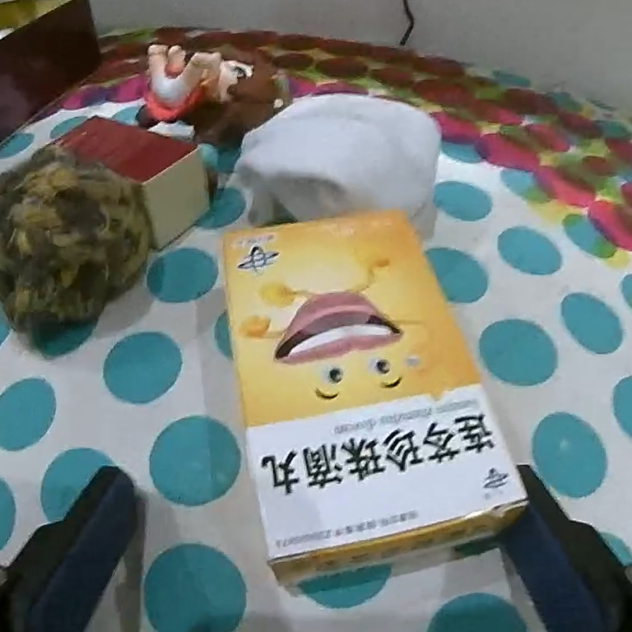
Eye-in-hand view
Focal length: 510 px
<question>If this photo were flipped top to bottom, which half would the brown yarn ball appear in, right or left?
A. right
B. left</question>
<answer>B.</answer>
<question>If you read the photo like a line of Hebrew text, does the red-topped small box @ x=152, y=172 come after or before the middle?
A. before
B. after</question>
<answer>B.</answer>
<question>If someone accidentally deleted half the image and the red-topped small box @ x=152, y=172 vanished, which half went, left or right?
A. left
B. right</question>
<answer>A.</answer>
